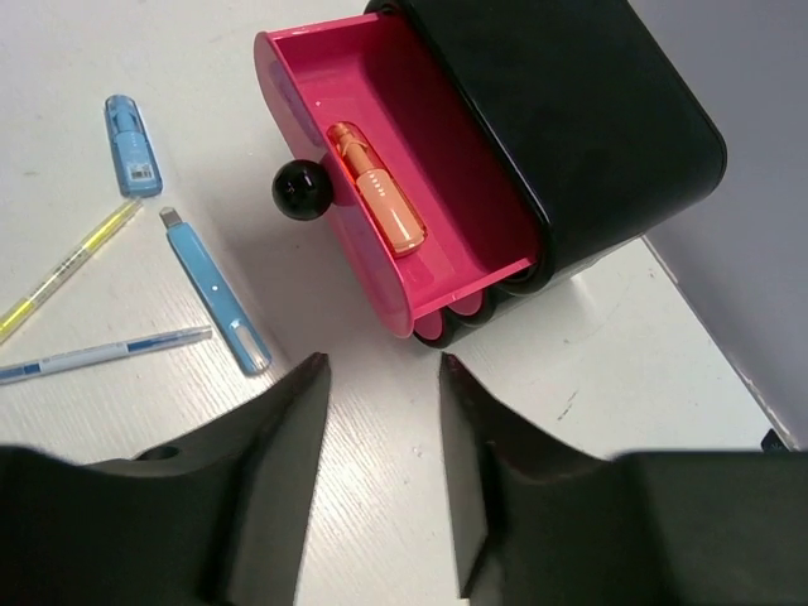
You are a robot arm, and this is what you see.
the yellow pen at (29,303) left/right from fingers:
left by 232 mm
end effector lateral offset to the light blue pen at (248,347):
left by 103 mm
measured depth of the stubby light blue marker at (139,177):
353 mm
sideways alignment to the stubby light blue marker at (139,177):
left by 186 mm
